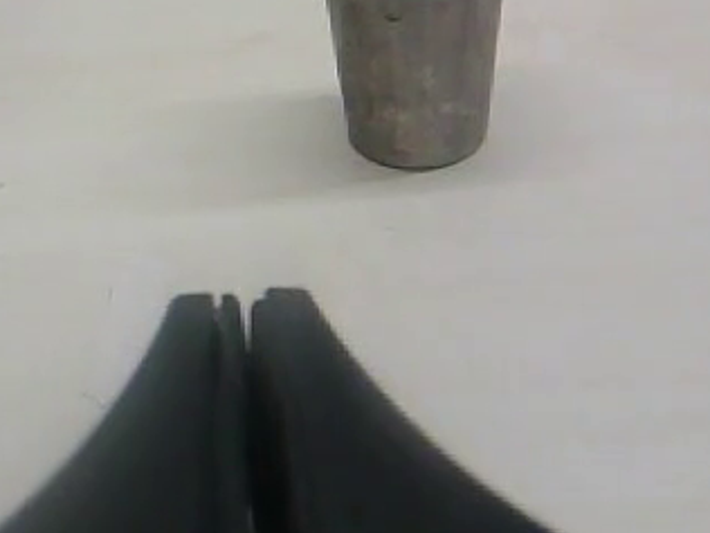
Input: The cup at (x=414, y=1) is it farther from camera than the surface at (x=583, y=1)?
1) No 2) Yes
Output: 1
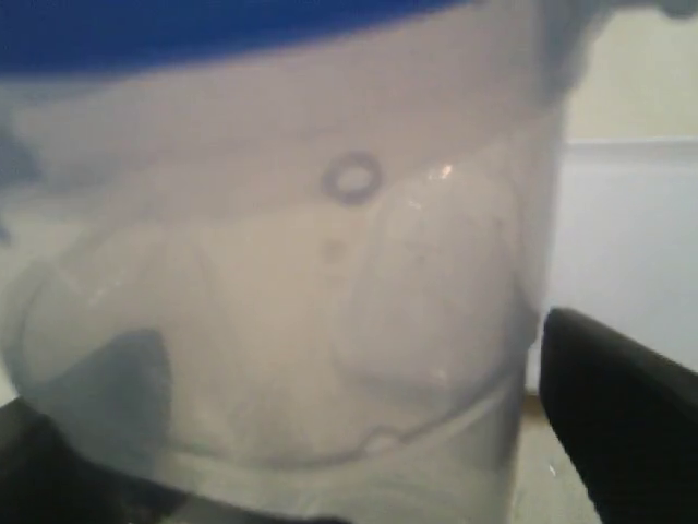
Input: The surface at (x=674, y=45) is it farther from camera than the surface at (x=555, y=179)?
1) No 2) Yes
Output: 2
